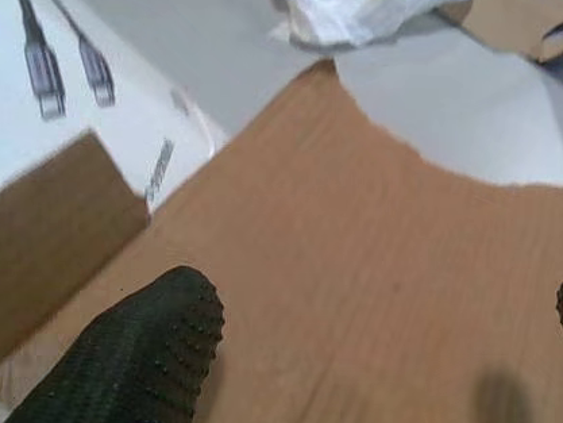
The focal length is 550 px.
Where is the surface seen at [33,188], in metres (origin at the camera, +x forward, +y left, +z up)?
(0.108, 0.046, 0.004)

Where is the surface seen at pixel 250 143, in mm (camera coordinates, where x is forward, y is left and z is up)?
(176, 9, 21)

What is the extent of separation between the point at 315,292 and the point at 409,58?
0.149m

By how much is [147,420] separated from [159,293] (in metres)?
0.023

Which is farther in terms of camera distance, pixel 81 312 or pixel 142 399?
pixel 81 312

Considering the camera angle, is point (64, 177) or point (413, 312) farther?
point (413, 312)

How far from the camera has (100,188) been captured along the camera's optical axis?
11.8 centimetres

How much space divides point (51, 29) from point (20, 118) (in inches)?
1.10

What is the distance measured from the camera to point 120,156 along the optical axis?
0.134 metres

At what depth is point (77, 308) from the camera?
0.123 meters

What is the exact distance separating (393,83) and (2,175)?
0.169 metres

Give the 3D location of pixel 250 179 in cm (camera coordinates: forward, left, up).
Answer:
(16.4, 0.9, 0.9)

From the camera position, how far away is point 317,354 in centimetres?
13.2

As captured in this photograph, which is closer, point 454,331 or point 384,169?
point 454,331

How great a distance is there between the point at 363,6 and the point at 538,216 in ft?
0.439

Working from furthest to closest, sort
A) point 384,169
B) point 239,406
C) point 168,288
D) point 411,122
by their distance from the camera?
point 411,122, point 384,169, point 239,406, point 168,288

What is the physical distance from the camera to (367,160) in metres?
0.182

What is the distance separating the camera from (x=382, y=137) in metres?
0.191

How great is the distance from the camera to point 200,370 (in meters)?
0.095

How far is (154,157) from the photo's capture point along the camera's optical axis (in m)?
0.144

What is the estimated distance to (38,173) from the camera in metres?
0.108

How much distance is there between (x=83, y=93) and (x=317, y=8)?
5.96 inches

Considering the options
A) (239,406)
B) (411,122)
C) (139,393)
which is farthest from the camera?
(411,122)
